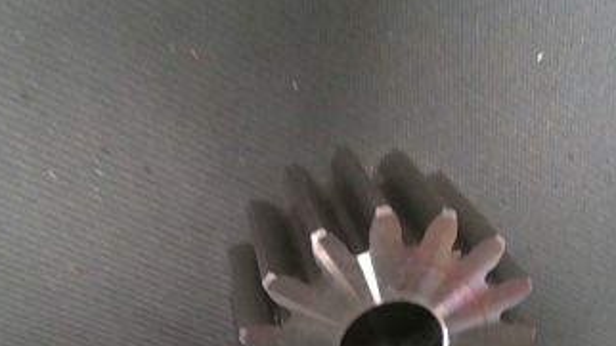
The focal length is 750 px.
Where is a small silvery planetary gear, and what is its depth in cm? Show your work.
Pixel: (377, 295)
Edges: (234, 315), (531, 292)
Size in pixels = sqrt((531 - 234)^2 + (315 - 292)^2) = 298 px
True size ≈ 4.2 cm
Distance from the camera = focal length * true size / size in pixels = 750 * 4.2 / 298 = 10.6 cm
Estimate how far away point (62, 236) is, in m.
0.112
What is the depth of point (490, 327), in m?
0.102
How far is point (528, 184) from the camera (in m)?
0.123
